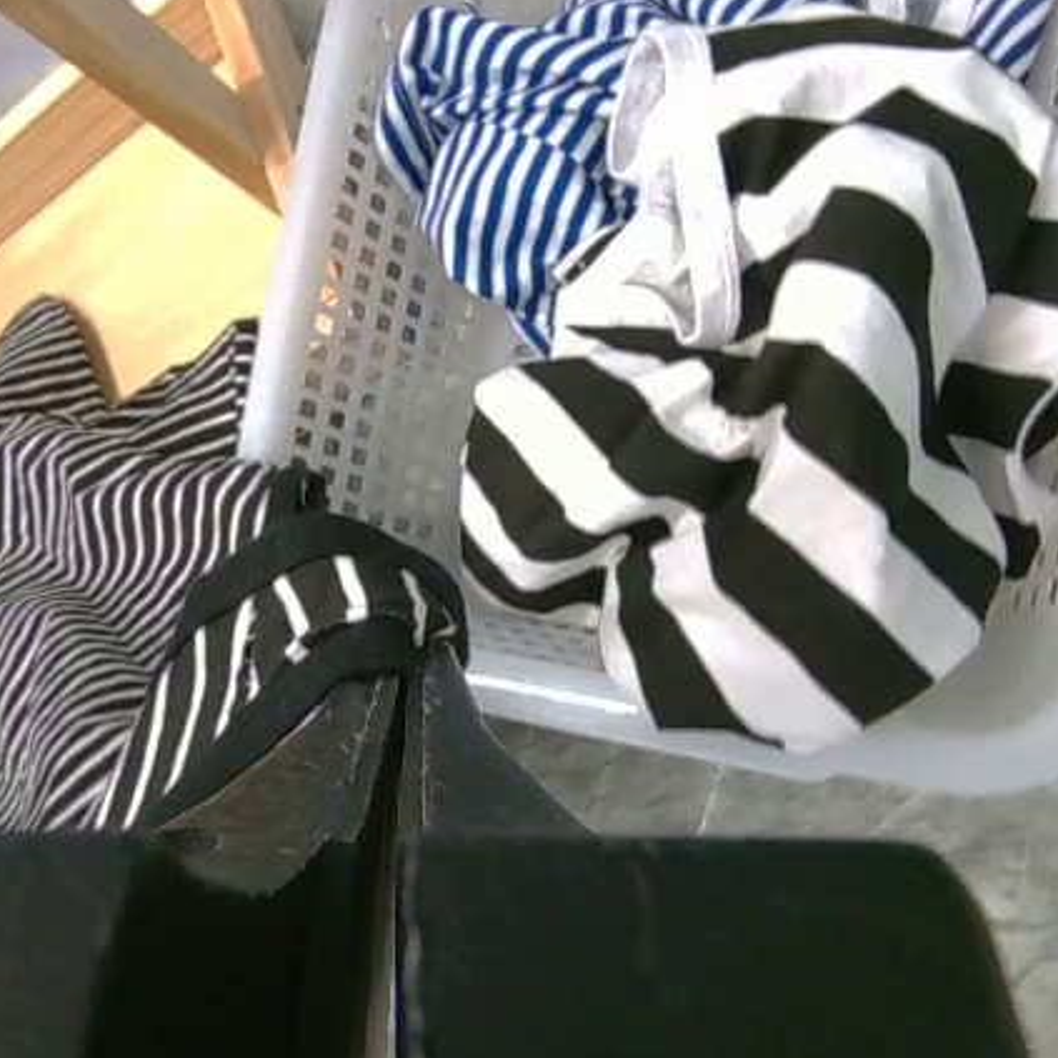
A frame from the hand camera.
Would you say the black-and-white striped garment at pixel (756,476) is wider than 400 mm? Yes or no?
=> no
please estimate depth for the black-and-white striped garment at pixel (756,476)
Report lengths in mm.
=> approximately 242 mm
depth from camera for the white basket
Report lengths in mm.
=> approximately 377 mm
